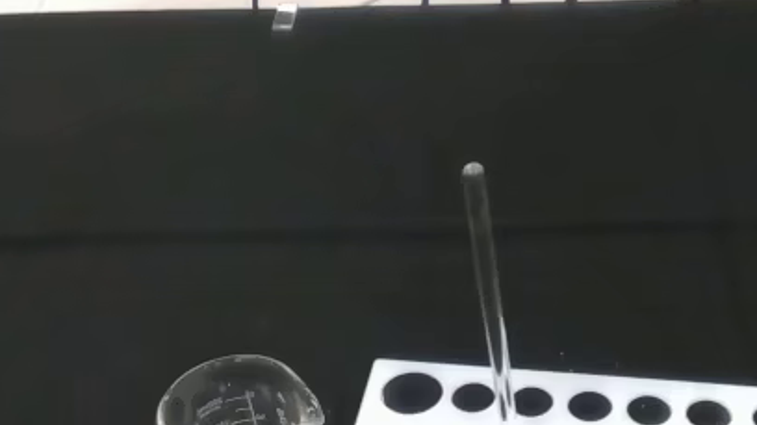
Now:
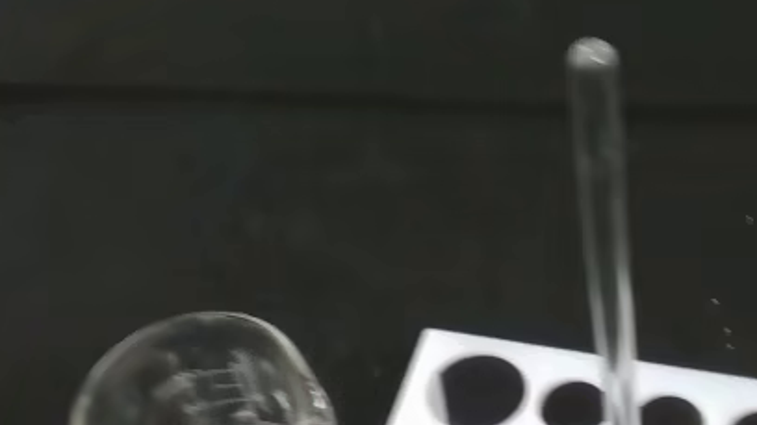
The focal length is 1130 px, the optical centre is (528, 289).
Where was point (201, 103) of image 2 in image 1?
[182, 242]
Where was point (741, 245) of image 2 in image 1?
[579, 317]
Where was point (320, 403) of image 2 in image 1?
[314, 404]
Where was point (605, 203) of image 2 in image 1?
[486, 244]
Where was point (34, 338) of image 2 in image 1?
[78, 408]
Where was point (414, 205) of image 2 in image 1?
[348, 303]
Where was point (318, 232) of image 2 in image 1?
[280, 325]
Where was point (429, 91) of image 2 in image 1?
[352, 226]
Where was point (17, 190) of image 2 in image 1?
[49, 309]
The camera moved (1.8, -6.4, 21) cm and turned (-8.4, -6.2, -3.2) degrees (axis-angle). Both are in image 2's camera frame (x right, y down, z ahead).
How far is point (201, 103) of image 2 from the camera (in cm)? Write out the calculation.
In image 1: (182, 242)
Lens distortion: small
Corrected for the turn = (182, 242) rotated by (8.4, 6.2, 3.2) degrees = (315, 61)
Parallax in x = 315 - 201 = 114 px
Pixels from centre = 315 - 528 = -213 px
Depth = (focal length * move right - pixels from centre * move ahead) / parallax = (1130 * 1.8 - (-213) * 21) / 114 = (2034 - (-4473)) / 114 = 6507 / 114 = 57.1 cm
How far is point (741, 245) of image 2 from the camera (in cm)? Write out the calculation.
In image 1: (579, 317)
Lens distortion: small
Corrected for the turn = (579, 317) rotated by (8.4, 6.2, 3.2) degrees = (707, 156)
Parallax in y = 156 - 245 = -89 px
Pixels from centre = 156 - 289 = -133 px
Depth = (focal length * move down - pixels from centre * move ahead) / parallax = (1130 * (-6.4) - (-133) * 21) / (-89) = (-7232 - (-2793)) / (-89) = -4439 / (-89) = 49.9 cm
